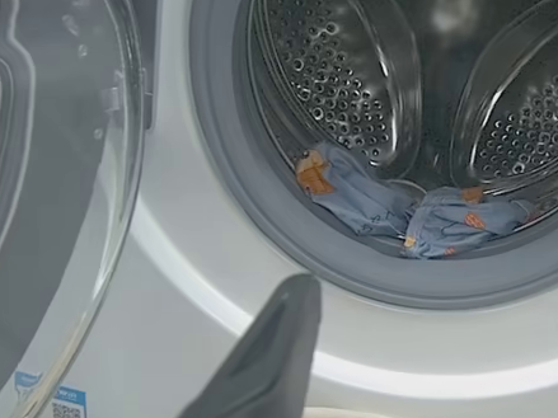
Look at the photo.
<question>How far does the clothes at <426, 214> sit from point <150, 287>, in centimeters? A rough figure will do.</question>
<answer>23cm</answer>
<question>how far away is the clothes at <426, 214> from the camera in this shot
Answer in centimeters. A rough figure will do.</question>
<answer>53cm</answer>
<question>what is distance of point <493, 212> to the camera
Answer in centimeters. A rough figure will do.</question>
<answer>52cm</answer>
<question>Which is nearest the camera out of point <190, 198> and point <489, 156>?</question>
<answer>point <190, 198></answer>
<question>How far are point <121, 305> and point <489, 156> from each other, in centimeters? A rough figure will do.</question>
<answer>46cm</answer>
